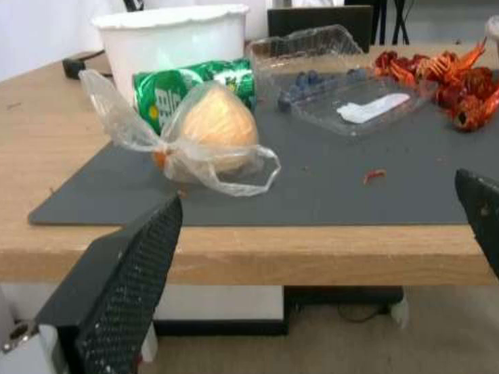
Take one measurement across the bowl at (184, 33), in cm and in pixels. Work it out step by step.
True size ≈ 20.4 cm
Opposite edges: (109, 62), (248, 10)
Size in the image = sqrt((248 - 109)^2 + (62 - 10)^2) = 148 px
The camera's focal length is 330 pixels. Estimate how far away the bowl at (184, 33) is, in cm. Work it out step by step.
Distance from the camera = focal length * true size / size in the image = 330 * 20.4 / 148 = 45.5 cm
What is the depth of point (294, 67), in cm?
52.9
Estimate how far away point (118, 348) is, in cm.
7.7
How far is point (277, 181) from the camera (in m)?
0.306
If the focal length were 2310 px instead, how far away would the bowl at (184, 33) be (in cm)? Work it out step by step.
Distance from the camera = focal length * true size / size in the image = 2310 * 20.4 / 148 = 318.4 cm
